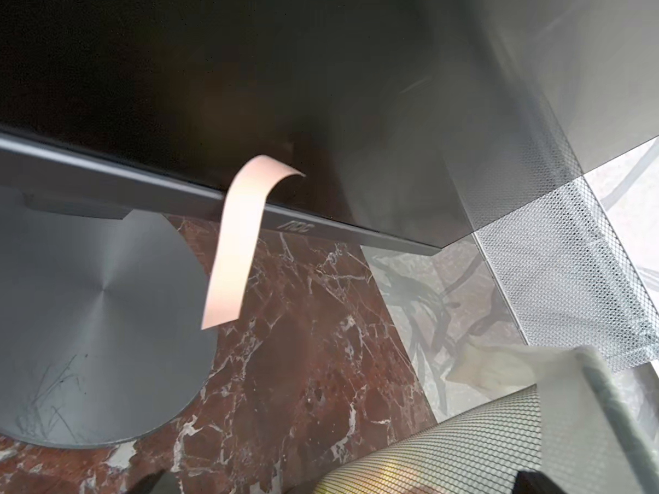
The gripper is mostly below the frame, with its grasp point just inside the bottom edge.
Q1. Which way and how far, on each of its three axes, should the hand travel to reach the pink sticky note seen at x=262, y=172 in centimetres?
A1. Left 2.8 cm, up 6.2 cm and forward 7.0 cm.

